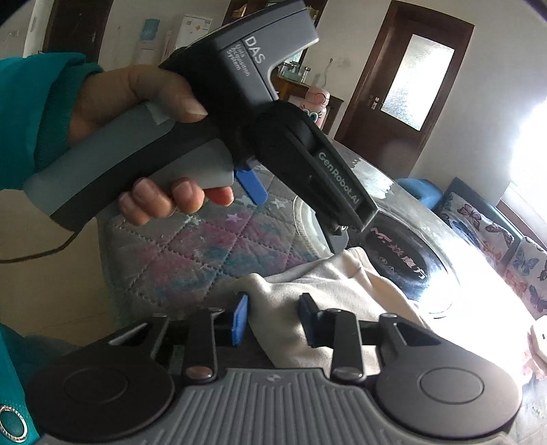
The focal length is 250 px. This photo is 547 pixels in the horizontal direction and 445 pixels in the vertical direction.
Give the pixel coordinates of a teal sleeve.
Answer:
(34, 113)

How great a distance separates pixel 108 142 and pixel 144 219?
0.157 ft

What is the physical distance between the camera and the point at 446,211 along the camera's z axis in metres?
1.484

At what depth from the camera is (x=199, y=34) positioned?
2.926m

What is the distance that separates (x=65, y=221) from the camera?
10.1 centimetres

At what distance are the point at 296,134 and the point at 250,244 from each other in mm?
143

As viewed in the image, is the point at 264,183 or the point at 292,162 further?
the point at 264,183

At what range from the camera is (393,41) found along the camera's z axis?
1762 millimetres

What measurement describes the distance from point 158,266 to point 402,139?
2435mm

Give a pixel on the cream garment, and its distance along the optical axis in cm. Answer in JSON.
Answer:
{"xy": [328, 294], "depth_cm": 17.0}

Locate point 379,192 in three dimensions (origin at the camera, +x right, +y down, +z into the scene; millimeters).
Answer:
(236, -98, 523)

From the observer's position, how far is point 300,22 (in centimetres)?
10.0

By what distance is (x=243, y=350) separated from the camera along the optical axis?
14.6 cm

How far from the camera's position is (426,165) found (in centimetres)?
176.4

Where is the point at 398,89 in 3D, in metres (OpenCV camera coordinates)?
(1.276, -1.493, 2.050)

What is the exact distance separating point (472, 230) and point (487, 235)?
0.428ft

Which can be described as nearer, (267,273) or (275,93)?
(275,93)

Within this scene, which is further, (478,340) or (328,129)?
(328,129)

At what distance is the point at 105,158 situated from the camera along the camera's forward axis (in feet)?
0.335
